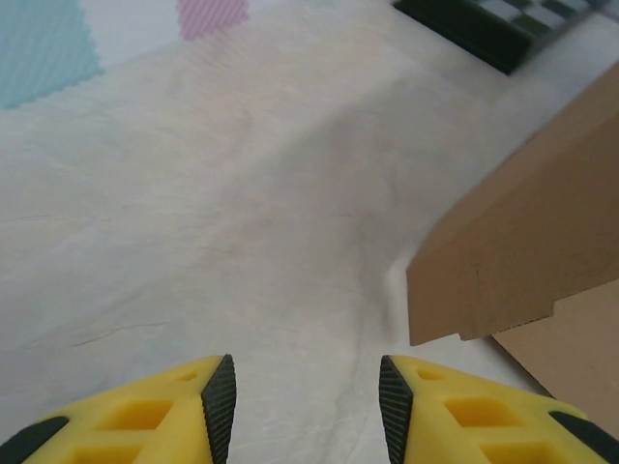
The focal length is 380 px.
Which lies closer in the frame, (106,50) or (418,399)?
(418,399)

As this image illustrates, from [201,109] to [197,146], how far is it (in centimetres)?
4.6

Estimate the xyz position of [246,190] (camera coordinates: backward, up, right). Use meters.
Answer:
(-0.290, 0.032, -0.044)

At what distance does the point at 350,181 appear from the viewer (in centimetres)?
31.0

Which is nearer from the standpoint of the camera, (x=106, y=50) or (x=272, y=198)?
(x=272, y=198)

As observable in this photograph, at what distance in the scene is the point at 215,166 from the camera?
29.9cm

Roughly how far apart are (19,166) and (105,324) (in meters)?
0.146

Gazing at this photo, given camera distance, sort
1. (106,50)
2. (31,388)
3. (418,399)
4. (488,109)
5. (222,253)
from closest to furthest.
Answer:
(418,399)
(31,388)
(222,253)
(106,50)
(488,109)

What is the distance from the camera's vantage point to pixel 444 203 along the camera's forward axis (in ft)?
1.018

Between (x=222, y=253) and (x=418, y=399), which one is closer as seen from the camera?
(x=418, y=399)

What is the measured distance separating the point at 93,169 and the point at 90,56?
116 mm

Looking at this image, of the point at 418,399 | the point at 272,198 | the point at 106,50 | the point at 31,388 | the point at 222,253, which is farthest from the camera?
the point at 106,50

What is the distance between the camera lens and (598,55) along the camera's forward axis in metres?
0.491

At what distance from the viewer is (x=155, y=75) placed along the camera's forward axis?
13.74 inches

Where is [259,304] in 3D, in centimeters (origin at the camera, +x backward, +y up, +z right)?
(-24.0, -4.5, -2.8)

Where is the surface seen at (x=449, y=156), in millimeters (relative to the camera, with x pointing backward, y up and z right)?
(-344, 70, 132)

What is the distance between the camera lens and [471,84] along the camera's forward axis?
16.27 inches

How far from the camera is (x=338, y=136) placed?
0.337 meters

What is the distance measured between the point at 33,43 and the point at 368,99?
0.284m

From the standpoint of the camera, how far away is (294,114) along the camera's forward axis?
0.346 meters

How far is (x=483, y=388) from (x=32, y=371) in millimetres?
228

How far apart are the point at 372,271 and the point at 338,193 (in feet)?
0.231

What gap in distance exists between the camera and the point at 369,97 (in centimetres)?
37.6
